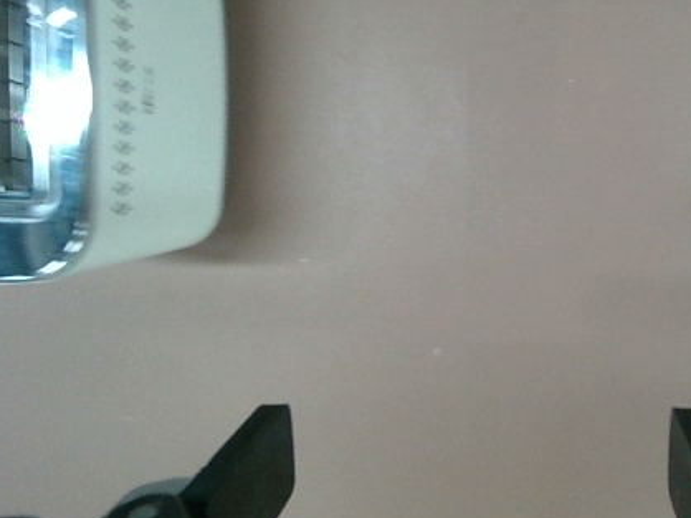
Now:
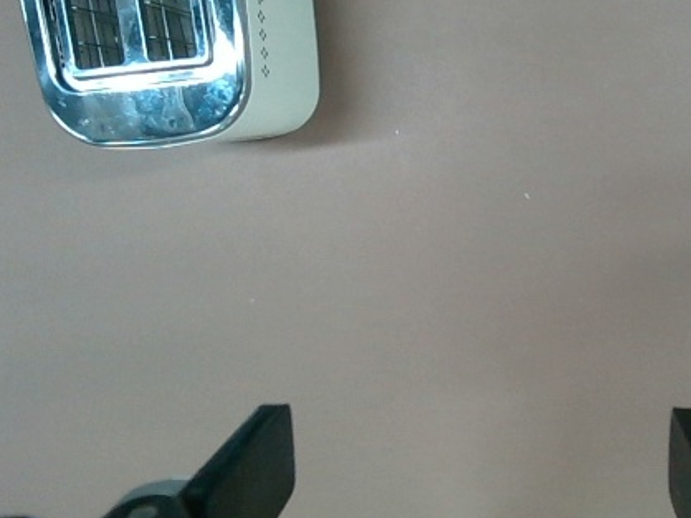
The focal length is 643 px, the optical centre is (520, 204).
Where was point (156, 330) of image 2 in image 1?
[16, 437]
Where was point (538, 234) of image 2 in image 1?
[444, 395]
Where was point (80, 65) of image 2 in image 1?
out of view
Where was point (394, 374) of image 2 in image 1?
out of view
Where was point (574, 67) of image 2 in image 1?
[506, 216]
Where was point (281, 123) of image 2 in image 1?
[158, 250]
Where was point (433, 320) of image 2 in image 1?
[318, 473]
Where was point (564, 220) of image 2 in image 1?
[475, 385]
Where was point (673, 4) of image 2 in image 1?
[625, 161]
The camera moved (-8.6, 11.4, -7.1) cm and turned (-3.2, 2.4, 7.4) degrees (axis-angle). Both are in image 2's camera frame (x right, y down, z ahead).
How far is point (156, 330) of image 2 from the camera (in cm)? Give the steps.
Same point in image 1: (16, 437)
Lens distortion: small
With the camera's turn undone = (16, 437) rotated by (3.2, -2.4, -7.4) degrees = (16, 469)
Parallax in x = 16 − 156 = -140 px
Pixels from centre = 16 − 520 = -504 px
Depth = (focal length × move right − pixels from centre × move ahead) / parallax = (643 × (-8.6) − (-504) × (-7.1)) / (-140) = (-5529.8 − 3578.4) / (-140) = -9108.2 / (-140) = 65.1 cm
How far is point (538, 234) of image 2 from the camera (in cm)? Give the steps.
Same point in image 1: (444, 395)
Lens distortion: small
With the camera's turn undone = (444, 395) rotated by (3.2, -2.4, -7.4) degrees = (441, 367)
Parallax in y = 367 − 234 = 133 px
Pixels from centre = 367 − 204 = 163 px
Depth = (focal length × move down − pixels from centre × move ahead) / parallax = (643 × 11.4 − 163 × (-7.1)) / 133 = (7330.2 − (-1157.3)) / 133 = 8487.5 / 133 = 63.8 cm
